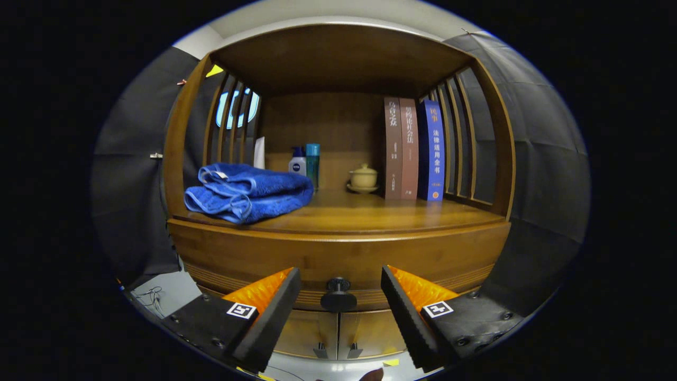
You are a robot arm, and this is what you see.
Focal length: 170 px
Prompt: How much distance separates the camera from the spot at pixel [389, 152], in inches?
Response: From the viewpoint of this photo, the spot at pixel [389, 152] is 13.6 in away.

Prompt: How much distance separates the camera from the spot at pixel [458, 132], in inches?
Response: From the viewpoint of this photo, the spot at pixel [458, 132] is 11.8 in away.

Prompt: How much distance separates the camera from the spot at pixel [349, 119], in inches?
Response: From the viewpoint of this photo, the spot at pixel [349, 119] is 19.0 in away.

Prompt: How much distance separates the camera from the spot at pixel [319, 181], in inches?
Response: From the viewpoint of this photo, the spot at pixel [319, 181] is 20.2 in away.

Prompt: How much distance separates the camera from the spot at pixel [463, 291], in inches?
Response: From the viewpoint of this photo, the spot at pixel [463, 291] is 6.7 in away.

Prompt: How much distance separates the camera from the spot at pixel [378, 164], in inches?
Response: From the viewpoint of this photo, the spot at pixel [378, 164] is 19.9 in away.

